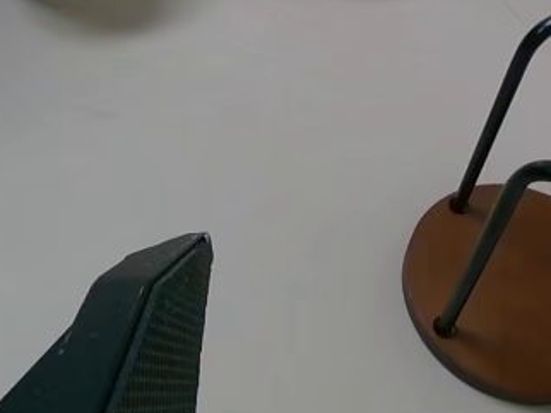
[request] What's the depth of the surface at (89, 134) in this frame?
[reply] 30.7cm from the camera.
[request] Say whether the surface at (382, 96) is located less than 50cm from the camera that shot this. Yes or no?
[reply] Yes
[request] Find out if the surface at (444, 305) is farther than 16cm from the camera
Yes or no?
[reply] Yes
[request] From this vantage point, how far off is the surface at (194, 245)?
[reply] Roughly 9.8cm.
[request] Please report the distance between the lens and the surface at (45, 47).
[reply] The camera is 34.0cm from the surface at (45, 47).
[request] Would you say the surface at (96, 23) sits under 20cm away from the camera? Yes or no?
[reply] No
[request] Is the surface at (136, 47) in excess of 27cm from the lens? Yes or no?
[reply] Yes
